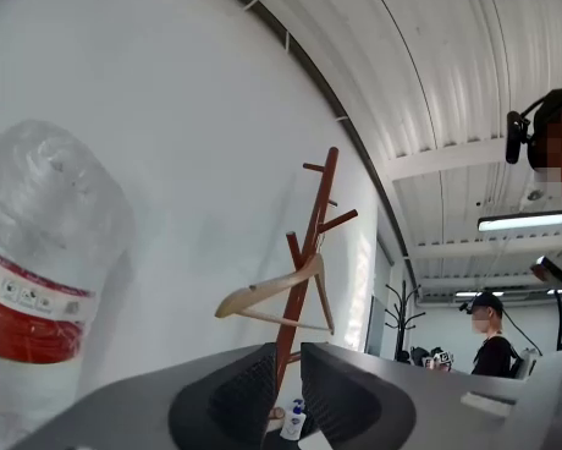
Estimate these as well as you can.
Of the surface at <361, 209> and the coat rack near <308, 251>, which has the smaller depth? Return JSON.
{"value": "coat rack near <308, 251>"}
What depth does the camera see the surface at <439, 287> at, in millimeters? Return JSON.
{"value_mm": 3513}
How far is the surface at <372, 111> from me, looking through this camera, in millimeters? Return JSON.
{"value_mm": 1356}
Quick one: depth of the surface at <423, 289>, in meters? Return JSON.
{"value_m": 3.788}
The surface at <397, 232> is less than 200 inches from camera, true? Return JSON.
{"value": true}
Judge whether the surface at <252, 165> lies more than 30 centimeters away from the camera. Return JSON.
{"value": true}
